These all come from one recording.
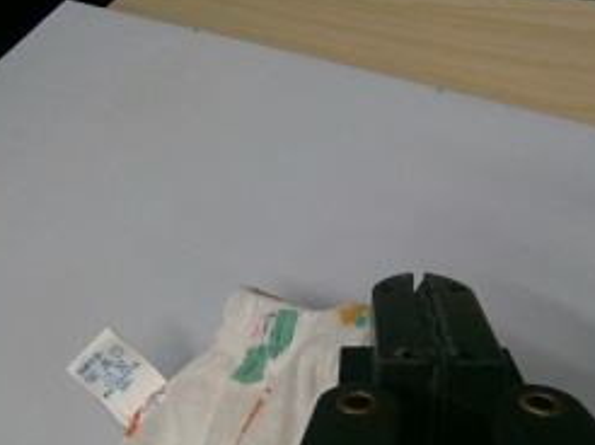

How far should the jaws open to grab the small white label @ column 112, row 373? 0.027 meters
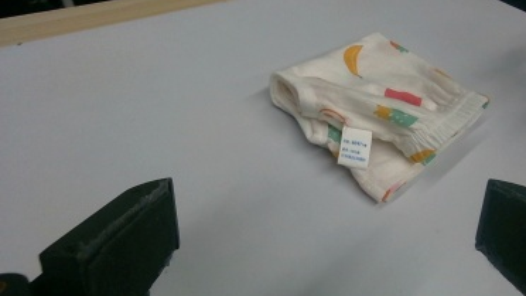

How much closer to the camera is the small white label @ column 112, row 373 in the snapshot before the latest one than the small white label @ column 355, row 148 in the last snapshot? 0.035 meters
